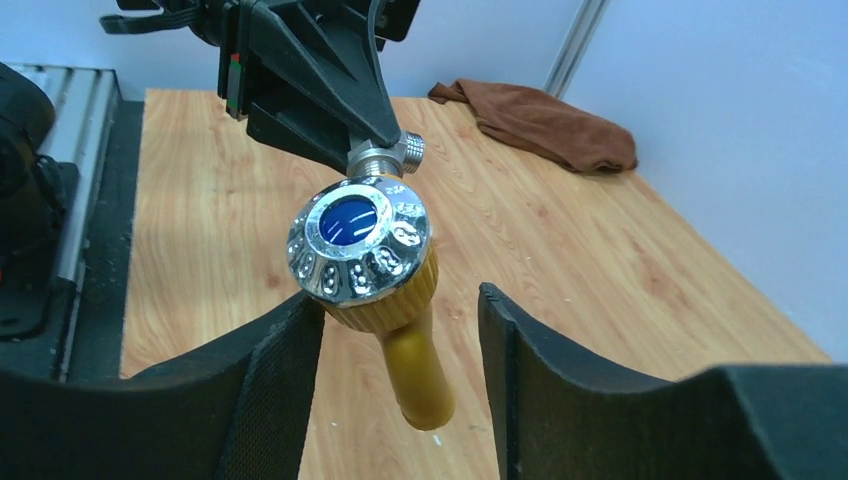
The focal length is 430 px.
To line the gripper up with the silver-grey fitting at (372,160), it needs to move 1.5 cm left.
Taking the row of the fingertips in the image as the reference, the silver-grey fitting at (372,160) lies above it.
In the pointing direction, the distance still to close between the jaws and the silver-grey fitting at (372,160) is 6.7 cm.
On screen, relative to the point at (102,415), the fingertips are higher.
